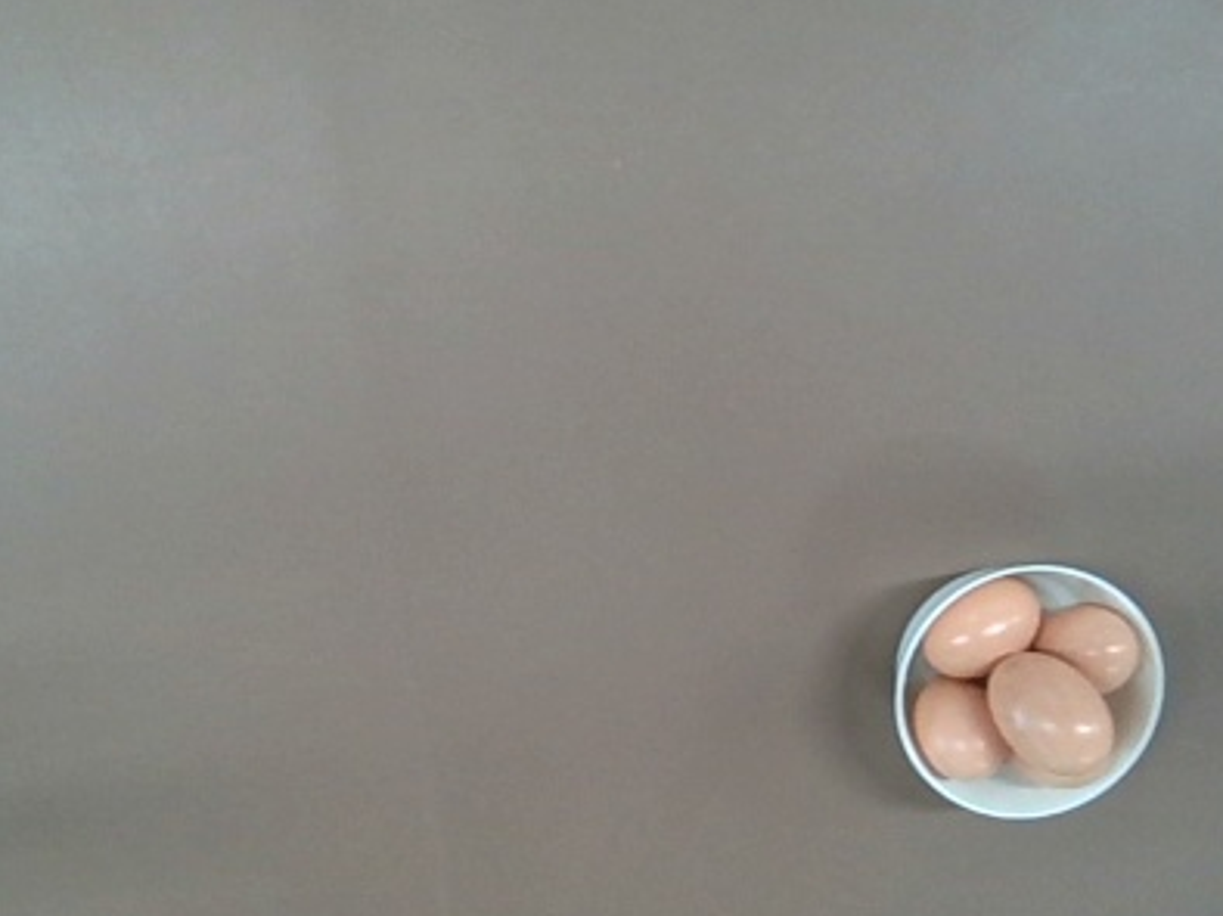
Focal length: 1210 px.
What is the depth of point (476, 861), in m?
0.601
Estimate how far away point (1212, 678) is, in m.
0.574
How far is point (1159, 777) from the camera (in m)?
0.585
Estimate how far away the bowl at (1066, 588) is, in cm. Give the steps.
Actual size ~ 11.5 cm
Edges: (895, 690), (1162, 690)
Size in the image = 1162 - 895 = 267 px
Depth = focal length * actual size / size in the image = 1210 * 11.5 / 267 = 52.1 cm
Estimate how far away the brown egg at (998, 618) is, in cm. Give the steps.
Actual size ~ 5.7 cm
Edges: (929, 663), (1036, 594)
Size in the image = sqrt((1036 - 929)**2 + (663 - 594)**2) = 127 px
Depth = focal length * actual size / size in the image = 1210 * 5.7 / 127 = 54.3 cm
